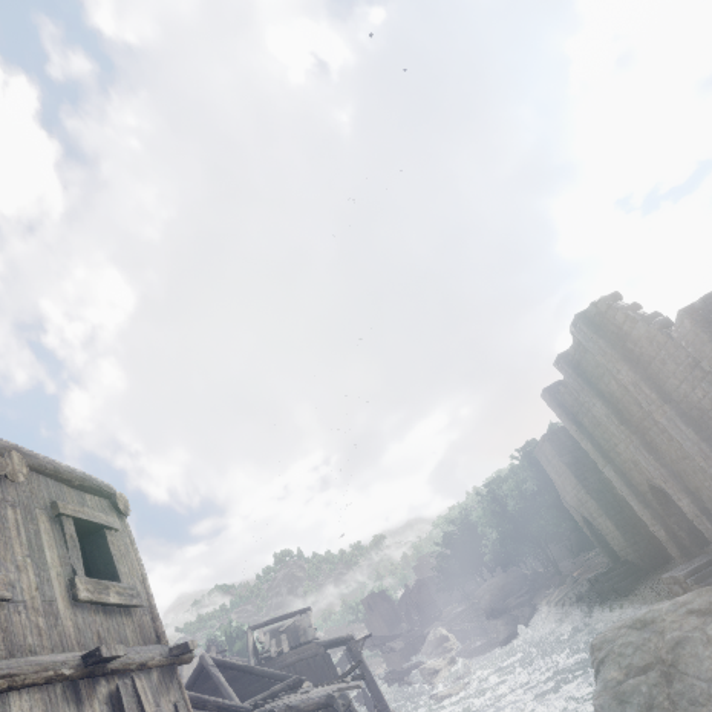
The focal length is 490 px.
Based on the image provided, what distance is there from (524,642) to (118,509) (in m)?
41.3

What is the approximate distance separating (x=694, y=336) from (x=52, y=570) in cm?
2107

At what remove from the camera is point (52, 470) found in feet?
21.0

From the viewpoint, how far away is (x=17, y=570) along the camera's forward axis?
4.83 meters

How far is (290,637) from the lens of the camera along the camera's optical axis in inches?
1263

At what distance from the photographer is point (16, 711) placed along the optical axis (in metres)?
3.78

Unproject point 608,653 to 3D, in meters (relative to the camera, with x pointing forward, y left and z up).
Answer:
(16.04, -8.17, -9.83)

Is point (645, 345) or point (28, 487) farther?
point (645, 345)

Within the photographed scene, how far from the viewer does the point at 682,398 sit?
72.5ft

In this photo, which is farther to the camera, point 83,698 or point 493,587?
point 493,587

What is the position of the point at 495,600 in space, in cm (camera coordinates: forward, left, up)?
(5773, -1634, -2964)

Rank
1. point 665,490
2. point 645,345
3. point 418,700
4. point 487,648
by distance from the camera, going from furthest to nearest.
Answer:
1. point 487,648
2. point 418,700
3. point 665,490
4. point 645,345

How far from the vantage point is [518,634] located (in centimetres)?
4316

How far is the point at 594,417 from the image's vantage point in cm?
2994

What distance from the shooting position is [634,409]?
2573 centimetres

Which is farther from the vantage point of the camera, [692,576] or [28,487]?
[692,576]

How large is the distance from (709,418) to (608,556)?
70.4 feet

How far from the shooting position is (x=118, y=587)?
6172 millimetres

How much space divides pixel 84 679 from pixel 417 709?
3945 centimetres

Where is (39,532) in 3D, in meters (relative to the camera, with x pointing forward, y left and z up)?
(5.49, 3.95, -2.21)

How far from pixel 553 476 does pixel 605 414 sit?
47.0 feet

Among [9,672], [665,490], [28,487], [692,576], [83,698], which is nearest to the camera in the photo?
[9,672]

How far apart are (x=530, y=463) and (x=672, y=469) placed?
2122 cm
